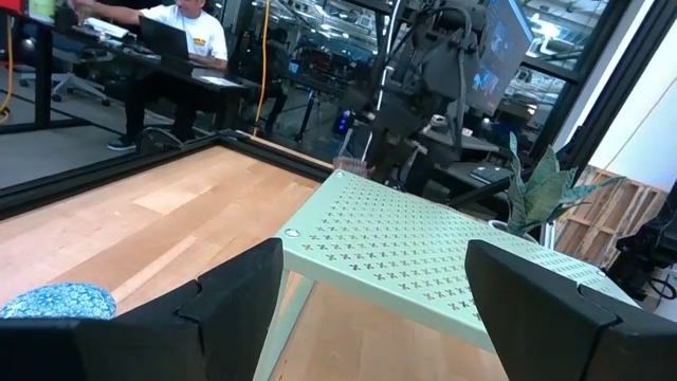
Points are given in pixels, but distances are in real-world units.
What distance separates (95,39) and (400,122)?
2.159 meters

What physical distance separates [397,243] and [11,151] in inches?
105.73

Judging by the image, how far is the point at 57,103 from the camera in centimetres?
296.6

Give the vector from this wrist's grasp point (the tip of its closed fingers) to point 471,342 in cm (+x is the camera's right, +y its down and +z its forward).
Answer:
(6.5, 6.6, 8.6)

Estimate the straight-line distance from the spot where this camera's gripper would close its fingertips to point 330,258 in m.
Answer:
0.105

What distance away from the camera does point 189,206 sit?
482 mm

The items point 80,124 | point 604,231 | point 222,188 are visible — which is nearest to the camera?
point 222,188

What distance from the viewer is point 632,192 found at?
90.09 inches

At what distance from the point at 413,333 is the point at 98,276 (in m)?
0.327

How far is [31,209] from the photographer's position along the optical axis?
36.2 cm

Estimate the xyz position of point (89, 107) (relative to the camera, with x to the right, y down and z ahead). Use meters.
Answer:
(-2.340, -0.805, 3.145)

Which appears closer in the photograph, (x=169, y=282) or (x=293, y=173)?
(x=169, y=282)

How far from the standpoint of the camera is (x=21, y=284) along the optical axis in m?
0.278

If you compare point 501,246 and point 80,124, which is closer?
point 501,246

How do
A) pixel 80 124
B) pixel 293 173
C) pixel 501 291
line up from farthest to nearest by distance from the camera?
pixel 80 124 > pixel 293 173 > pixel 501 291

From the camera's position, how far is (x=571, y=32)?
8.947 feet

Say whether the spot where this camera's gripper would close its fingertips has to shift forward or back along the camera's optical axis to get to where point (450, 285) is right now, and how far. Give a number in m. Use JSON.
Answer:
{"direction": "forward", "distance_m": 0.121}

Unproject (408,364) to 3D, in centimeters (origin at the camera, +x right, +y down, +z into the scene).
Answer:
(6.8, 17.3, 34.6)

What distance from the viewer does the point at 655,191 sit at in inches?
87.24

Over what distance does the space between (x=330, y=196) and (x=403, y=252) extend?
3.63 inches

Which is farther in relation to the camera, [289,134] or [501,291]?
[289,134]

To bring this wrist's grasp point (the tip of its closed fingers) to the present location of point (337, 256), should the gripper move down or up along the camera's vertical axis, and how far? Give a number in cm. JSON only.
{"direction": "down", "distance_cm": 2.0}

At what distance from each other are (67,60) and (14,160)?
5.118 feet

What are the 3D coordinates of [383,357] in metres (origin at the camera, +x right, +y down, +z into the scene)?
(0.042, 0.164, 0.344)

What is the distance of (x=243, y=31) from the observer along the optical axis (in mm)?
2791

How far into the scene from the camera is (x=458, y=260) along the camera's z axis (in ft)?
0.900

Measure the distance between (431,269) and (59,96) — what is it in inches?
154.45
